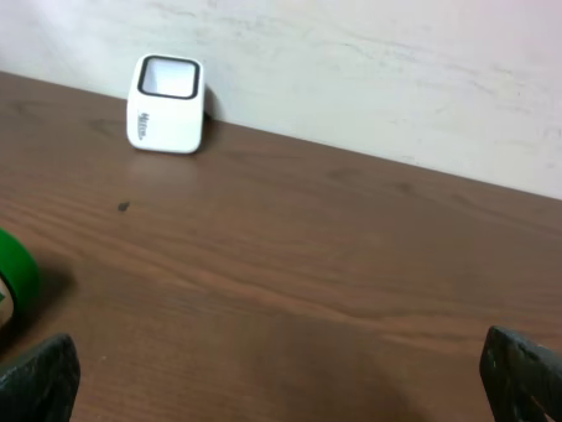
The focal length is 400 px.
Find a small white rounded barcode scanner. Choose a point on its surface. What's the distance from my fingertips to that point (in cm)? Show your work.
Where the fingertips would meet: at (271, 368), depth: about 9.5 cm
Small white rounded barcode scanner: at (167, 86), depth: about 49.4 cm
Ahead = object depth - fingertip depth = 49.4 - 9.5 = 39.9 cm
Right of the fingertips: about -12.9 cm
Down from the fingertips: about -20.1 cm
Straight-line distance = sqrt(ahead^2 + right^2 + down^2) = sqrt(39.9^2 + (-12.9)^2 + (-20.1)^2) = 46.5 cm
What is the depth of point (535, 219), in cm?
50.4
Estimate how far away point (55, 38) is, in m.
0.59
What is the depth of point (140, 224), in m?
0.37
